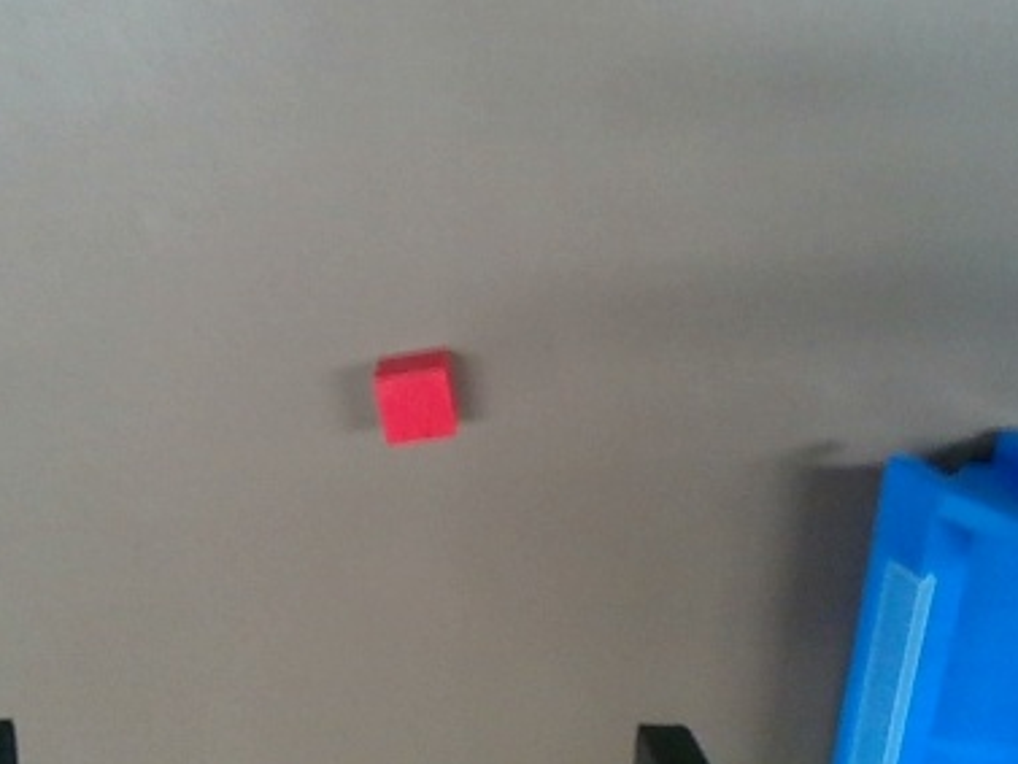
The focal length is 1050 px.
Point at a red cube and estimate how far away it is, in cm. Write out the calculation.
Location: (414, 384)
Endpoints: (411, 355), (423, 438)
Size in pixels = √((423 − 411)² + (438 − 355)²) = 84 px
True size ≈ 4.2 cm
Depth = focal length × true size / size in pixels = 1050 × 4.2 / 84 = 52.5 cm
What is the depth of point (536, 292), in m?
0.515
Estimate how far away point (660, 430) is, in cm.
53.5
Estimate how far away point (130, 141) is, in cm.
50.0
